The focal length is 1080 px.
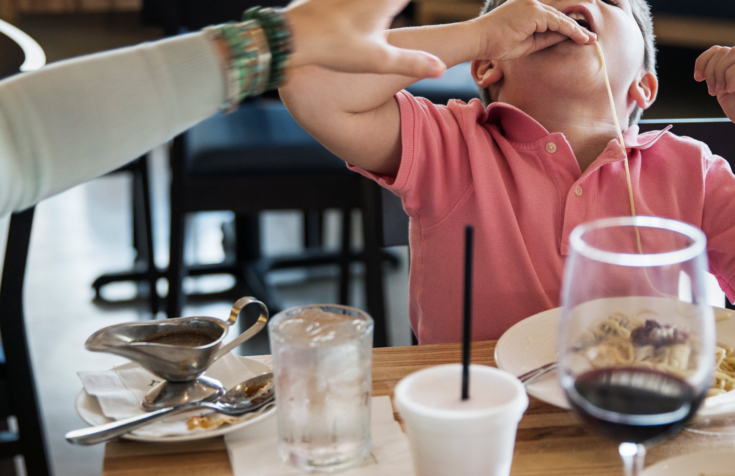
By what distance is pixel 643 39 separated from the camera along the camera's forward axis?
4.78 ft

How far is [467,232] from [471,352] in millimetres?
352

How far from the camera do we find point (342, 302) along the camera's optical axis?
289 cm

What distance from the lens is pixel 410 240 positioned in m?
1.46

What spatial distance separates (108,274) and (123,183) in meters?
1.03

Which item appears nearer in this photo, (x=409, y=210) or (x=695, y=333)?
(x=695, y=333)

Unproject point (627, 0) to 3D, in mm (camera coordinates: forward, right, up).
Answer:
(1433, 347, 317)

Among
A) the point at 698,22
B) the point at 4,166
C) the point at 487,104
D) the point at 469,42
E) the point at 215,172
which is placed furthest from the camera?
the point at 698,22

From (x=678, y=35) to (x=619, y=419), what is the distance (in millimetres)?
4398

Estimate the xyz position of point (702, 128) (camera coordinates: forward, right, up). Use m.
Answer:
(1.50, 0.46, 0.15)

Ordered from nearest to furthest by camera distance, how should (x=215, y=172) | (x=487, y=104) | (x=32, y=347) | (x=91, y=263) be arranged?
(x=487, y=104)
(x=215, y=172)
(x=32, y=347)
(x=91, y=263)

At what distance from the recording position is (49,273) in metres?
3.35

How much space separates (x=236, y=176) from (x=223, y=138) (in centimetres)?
12

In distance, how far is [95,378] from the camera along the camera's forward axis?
40.9 inches

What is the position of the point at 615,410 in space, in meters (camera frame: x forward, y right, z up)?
(0.71, 0.16, -0.11)

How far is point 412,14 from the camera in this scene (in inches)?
125

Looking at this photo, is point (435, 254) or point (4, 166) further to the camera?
point (435, 254)

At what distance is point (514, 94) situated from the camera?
1405mm

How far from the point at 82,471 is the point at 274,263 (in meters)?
1.03

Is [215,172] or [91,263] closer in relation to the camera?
[215,172]

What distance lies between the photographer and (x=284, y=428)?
0.92m

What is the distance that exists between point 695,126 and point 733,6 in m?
3.40

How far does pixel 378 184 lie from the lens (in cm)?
171
